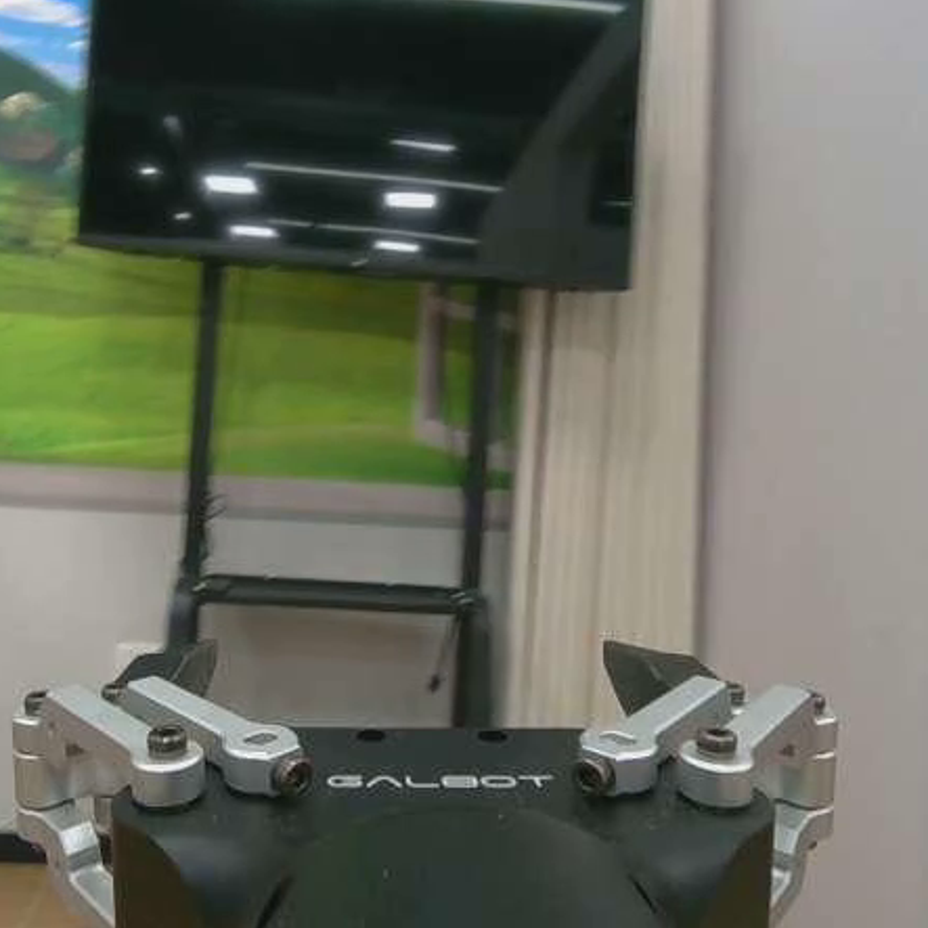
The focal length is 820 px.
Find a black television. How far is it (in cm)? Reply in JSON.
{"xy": [415, 118], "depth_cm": 141.0}
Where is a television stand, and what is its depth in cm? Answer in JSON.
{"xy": [197, 589], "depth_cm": 140.9}
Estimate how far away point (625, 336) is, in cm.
158.5
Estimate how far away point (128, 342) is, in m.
1.593
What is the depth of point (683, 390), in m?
1.595
